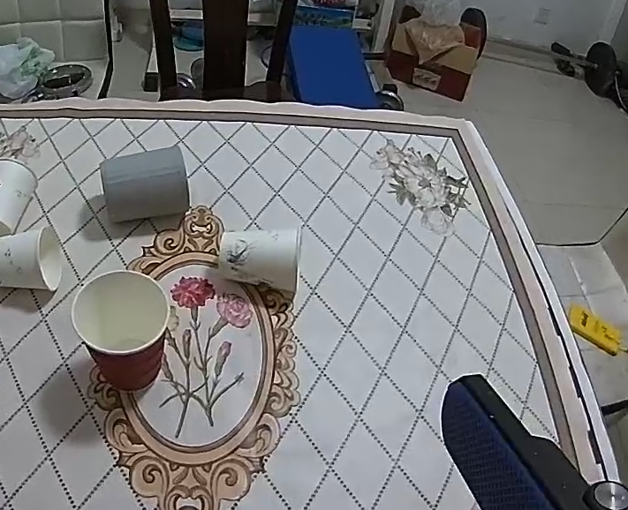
Prompt: Please compare the point at column 232, row 40 and the table at column 397, row 418 and say which is nearer to the camera. Answer "None" if you can't see it.
Response: table at column 397, row 418

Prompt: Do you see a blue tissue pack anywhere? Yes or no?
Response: No

Prompt: What depth would a depth sensor at the camera report for the point at column 402, row 469? (in centimeters)
Response: 51

